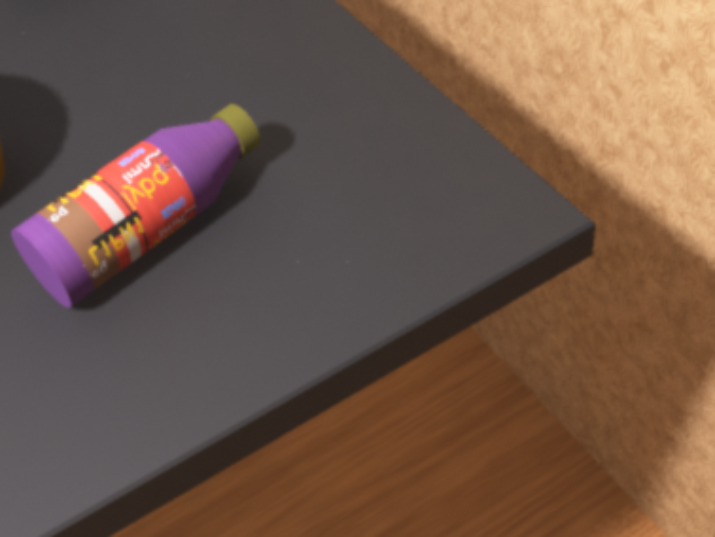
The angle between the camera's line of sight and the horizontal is 49 deg.
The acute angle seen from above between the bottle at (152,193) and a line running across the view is 45 deg.
